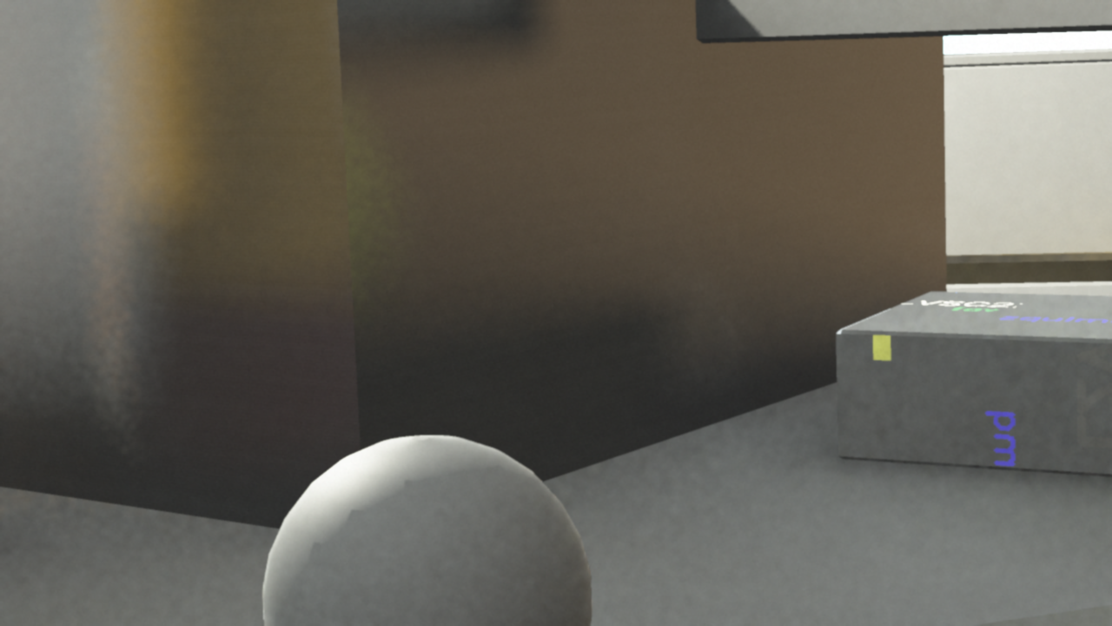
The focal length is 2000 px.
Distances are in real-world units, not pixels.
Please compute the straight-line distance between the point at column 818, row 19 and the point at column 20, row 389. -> 19.0cm
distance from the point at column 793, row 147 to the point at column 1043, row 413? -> 12.0cm
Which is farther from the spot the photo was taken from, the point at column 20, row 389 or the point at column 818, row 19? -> the point at column 20, row 389
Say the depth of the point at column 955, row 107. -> 141.7cm
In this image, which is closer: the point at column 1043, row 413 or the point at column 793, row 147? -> the point at column 1043, row 413
